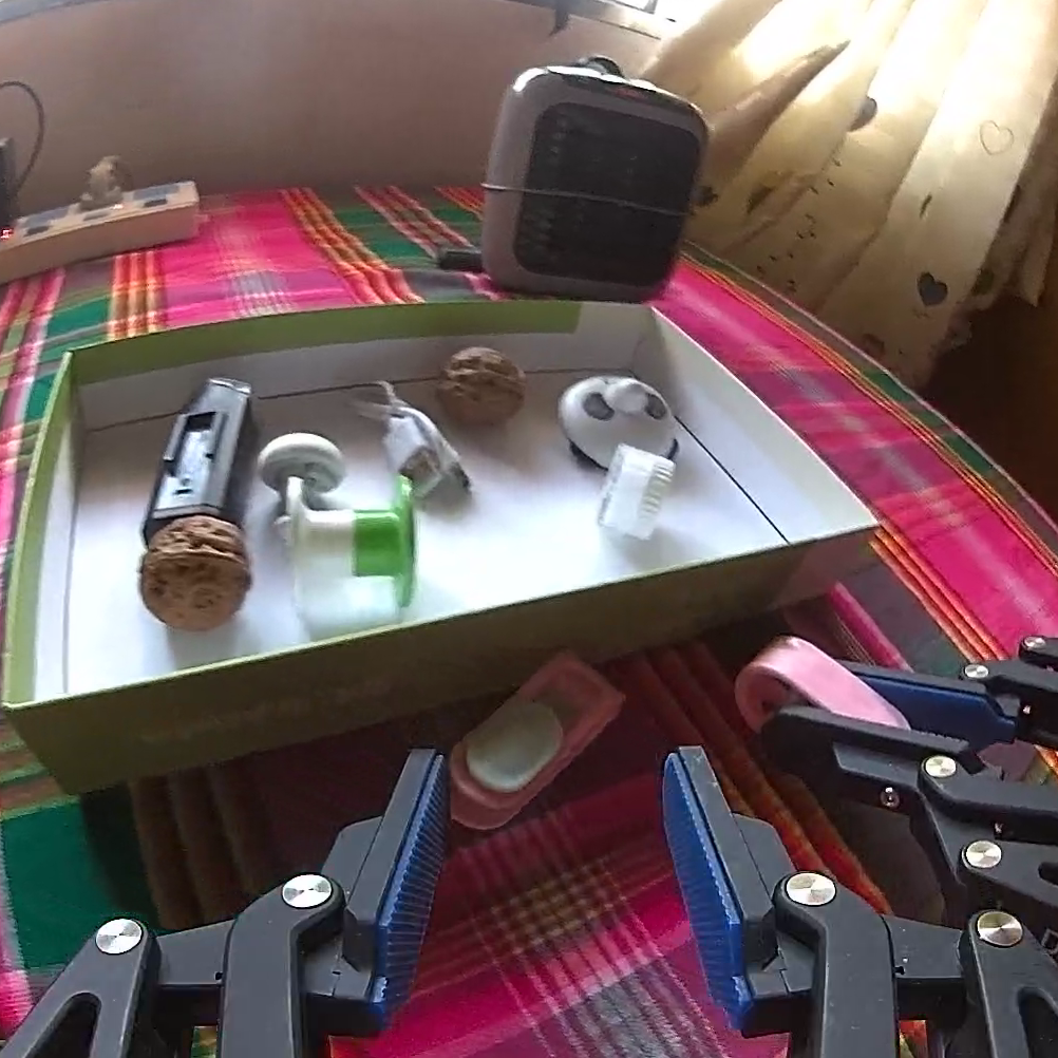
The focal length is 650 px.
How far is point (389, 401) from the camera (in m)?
0.229
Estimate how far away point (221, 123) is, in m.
0.383
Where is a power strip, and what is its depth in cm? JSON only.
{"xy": [152, 218], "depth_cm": 29.8}
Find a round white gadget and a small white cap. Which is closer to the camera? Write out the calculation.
Round white gadget: pixel (604, 413), depth ≈ 22.8 cm
Small white cap: pixel (639, 479), depth ≈ 19.2 cm
Depths: 19.2 < 22.8
Answer: small white cap
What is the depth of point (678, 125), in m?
0.273
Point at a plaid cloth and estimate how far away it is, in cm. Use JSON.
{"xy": [568, 937], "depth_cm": 12.5}
